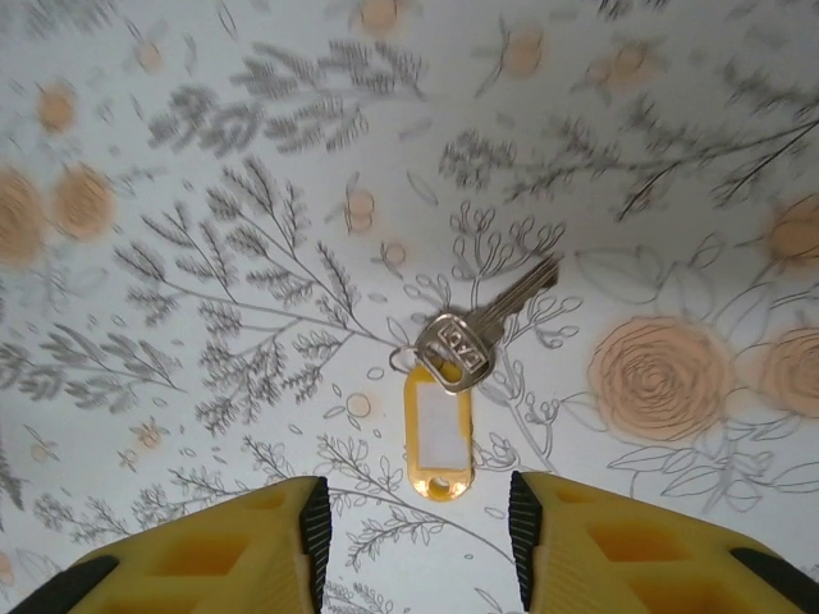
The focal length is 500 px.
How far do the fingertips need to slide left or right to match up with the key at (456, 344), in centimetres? Close to 1.3 centimetres to the right.
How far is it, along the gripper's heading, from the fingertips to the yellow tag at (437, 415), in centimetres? 6.8 centimetres.
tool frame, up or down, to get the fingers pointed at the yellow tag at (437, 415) It's down in the gripper's frame.
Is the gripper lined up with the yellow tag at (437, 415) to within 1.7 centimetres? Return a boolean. false
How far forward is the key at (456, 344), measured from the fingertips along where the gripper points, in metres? Roughly 0.072 metres ahead of the tips.
